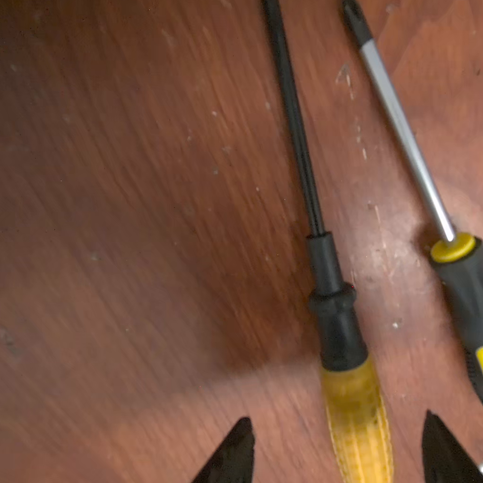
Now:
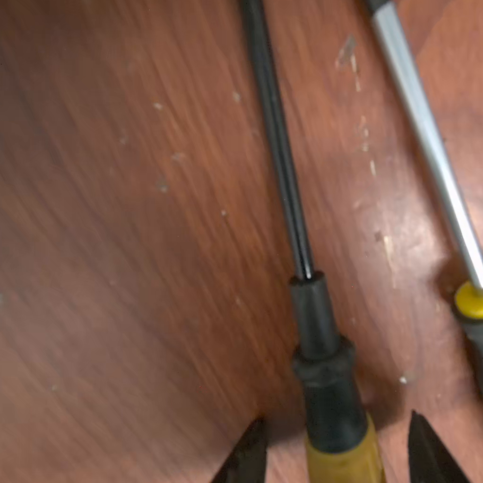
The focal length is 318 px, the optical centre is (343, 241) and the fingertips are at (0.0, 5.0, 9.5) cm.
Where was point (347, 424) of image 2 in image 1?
[353, 348]
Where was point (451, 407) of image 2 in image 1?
[435, 349]
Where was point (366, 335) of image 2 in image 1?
[365, 286]
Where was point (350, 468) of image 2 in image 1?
[355, 382]
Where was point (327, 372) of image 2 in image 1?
[334, 305]
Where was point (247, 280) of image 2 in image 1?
[274, 241]
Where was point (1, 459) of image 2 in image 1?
[83, 392]
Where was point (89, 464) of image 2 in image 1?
[148, 397]
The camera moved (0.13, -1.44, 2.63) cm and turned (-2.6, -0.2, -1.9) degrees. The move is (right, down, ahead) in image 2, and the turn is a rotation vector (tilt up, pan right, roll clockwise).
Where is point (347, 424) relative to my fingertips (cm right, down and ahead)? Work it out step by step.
In image 1: (353, 348)
Lens distortion: small
Corrected for the turn = (353, 348) rotated by (2.6, 0.2, 1.9) degrees = (351, 332)
Shift in y = 332 - 424 = -92 px
Pixels from centre = 332 - 241 = 91 px
Depth = (focal length * move down - pixels from centre * move ahead) / shift = (318 * (-1.44) - 91 * 2.63) / (-92) = (-457.92 - 239.33) / (-92) = -697.25 / (-92) = 7.6 cm
Right of the camera: about 0.1 cm
Down from the camera: about 4.1 cm
From the fingertips = (right, down, depth) - fingertips = (0.1, 4.1, 7.6) - (0.0, 5.0, 9.5) = (0.1, -0.9, -1.9) cm
Between the fingers? maybe
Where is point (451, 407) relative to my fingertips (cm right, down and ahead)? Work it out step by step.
In image 1: (435, 349)
Lens distortion: small
Corrected for the turn = (435, 349) rotated by (2.6, 0.2, 1.9) degrees = (432, 336)
Shift in y = 336 - 407 = -71 px
Pixels from centre = 336 - 241 = 95 px
Depth = (focal length * move down - pixels from centre * move ahead) / shift = (318 * (-1.44) - 95 * 2.63) / (-71) = (-457.92 - 249.85) / (-71) = -707.77 / (-71) = 10.0 cm
Right of the camera: about 3.4 cm
Down from the camera: about 4.9 cm
From the fingertips = (right, down, depth) - fingertips = (3.4, 4.9, 10.0) - (0.0, 5.0, 9.5) = (3.4, -0.1, 0.5) cm
Between the fingers? maybe
